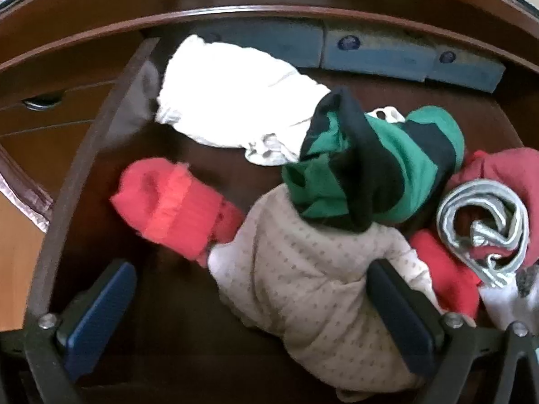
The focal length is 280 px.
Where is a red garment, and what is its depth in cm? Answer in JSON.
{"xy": [175, 211], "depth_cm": 12.5}
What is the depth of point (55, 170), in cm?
36.8
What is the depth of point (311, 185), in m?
0.107
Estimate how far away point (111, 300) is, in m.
0.086
